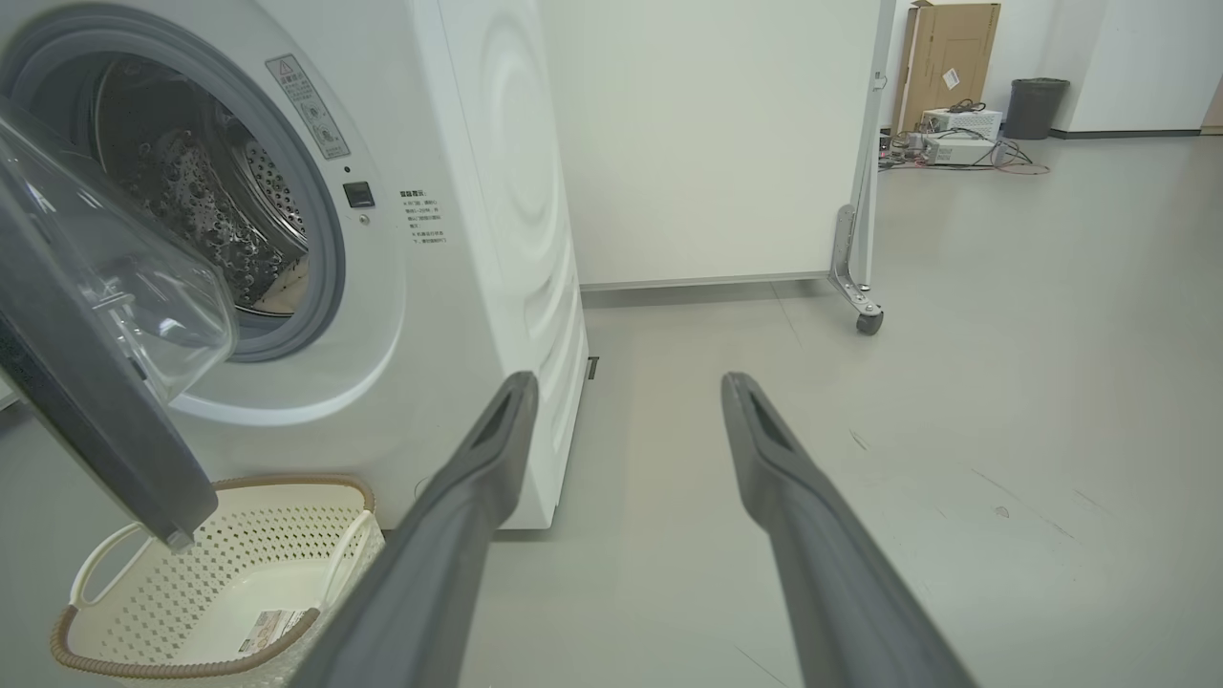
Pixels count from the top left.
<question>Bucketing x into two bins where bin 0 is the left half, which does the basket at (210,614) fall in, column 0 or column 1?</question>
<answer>column 0</answer>
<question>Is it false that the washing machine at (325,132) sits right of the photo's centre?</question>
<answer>yes</answer>
